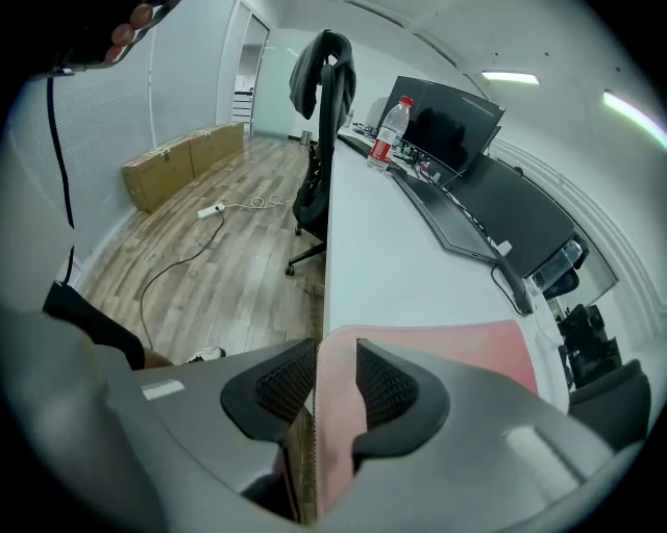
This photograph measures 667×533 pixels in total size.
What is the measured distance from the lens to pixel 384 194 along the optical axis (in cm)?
31.9

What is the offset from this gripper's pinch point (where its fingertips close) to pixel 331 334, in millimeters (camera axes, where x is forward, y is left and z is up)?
(5, -5, -1)

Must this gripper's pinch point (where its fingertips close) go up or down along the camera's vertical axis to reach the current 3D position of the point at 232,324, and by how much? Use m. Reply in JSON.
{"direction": "down", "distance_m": 0.267}

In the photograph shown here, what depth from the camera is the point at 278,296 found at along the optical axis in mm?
879

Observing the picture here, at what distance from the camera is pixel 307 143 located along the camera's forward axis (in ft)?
9.92

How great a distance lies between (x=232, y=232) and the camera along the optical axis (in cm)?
104.9

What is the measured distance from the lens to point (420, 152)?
62.0 centimetres

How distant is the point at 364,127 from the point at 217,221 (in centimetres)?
241.0

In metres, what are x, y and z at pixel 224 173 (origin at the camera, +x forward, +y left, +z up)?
(1.524, 1.338, 1.087)

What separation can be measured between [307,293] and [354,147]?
0.81m

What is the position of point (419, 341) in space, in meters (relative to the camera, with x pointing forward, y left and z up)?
(0.128, -0.079, -0.074)

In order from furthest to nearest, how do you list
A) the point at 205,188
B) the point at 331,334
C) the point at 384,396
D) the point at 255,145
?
1. the point at 255,145
2. the point at 205,188
3. the point at 331,334
4. the point at 384,396

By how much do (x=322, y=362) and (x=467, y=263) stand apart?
31.0cm

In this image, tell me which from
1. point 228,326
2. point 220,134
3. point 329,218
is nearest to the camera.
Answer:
point 329,218

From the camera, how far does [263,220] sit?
1220 mm

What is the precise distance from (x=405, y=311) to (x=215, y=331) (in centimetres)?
89.3

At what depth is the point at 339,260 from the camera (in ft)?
0.53

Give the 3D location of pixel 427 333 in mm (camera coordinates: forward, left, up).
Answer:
(136, -93, -71)

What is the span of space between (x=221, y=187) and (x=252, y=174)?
1.548 feet

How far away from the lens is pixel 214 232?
3.267 ft

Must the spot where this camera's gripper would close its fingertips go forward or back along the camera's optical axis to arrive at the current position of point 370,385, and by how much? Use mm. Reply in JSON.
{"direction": "back", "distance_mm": 20}

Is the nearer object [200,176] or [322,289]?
[322,289]

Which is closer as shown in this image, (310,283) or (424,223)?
(424,223)

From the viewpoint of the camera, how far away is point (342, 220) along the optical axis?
0.690 feet

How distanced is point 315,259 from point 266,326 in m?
0.56

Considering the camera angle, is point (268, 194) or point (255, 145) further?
point (255, 145)

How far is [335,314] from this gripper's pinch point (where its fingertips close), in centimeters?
2.2
